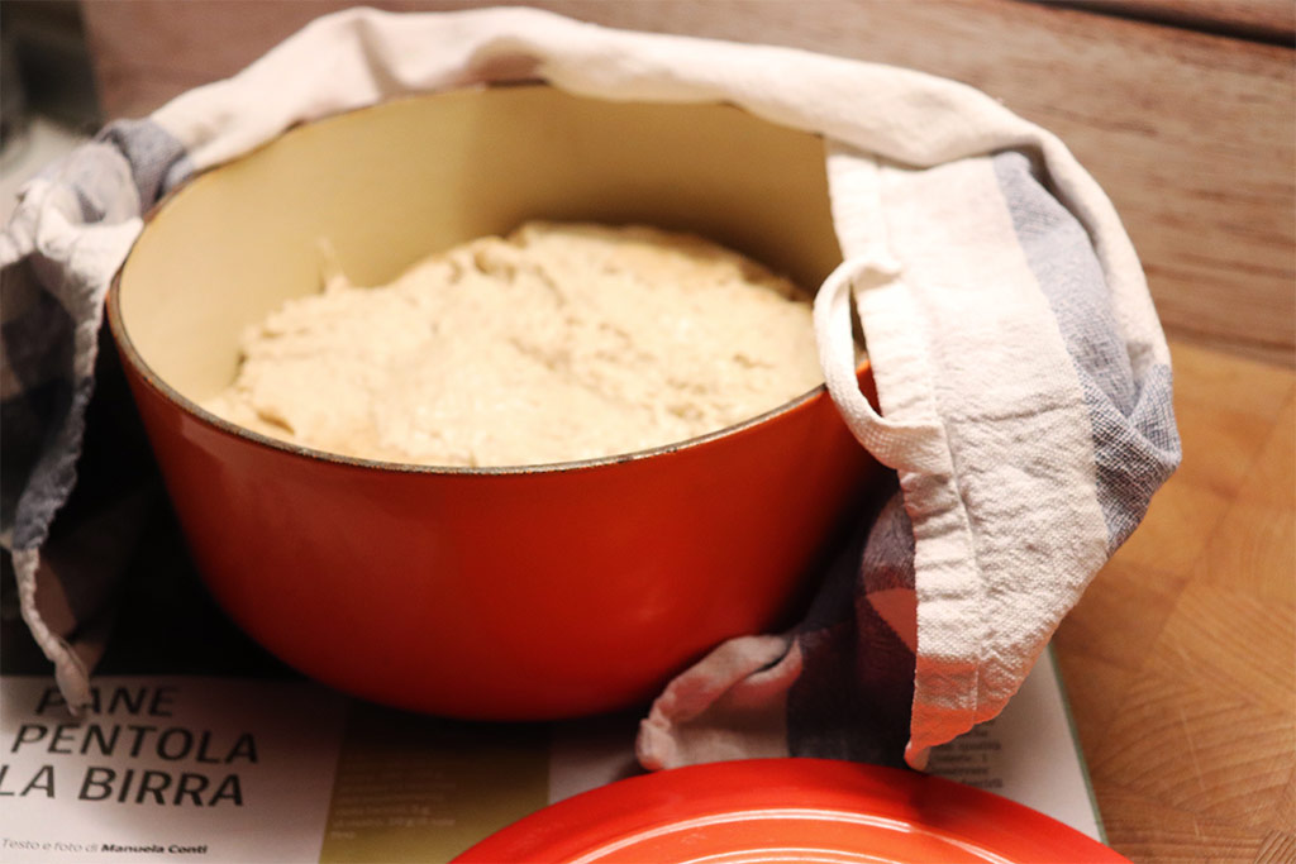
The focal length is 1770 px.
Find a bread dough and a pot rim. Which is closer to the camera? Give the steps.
Bread dough: at (532, 353), depth ≈ 61.1 cm
Pot rim: at (401, 467), depth ≈ 48.4 cm
Depths: 48.4 < 61.1
Answer: pot rim
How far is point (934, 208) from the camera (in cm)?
56.2
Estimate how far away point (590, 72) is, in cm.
62.8
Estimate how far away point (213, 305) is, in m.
0.617
